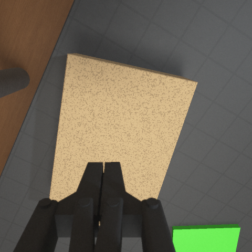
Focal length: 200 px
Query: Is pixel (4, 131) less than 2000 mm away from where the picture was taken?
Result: Yes
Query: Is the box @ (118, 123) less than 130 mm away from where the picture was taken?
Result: No
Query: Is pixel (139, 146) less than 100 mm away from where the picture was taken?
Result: No
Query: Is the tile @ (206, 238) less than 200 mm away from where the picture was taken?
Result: No
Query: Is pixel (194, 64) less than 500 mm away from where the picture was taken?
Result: Yes
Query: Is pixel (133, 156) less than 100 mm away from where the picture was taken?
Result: No
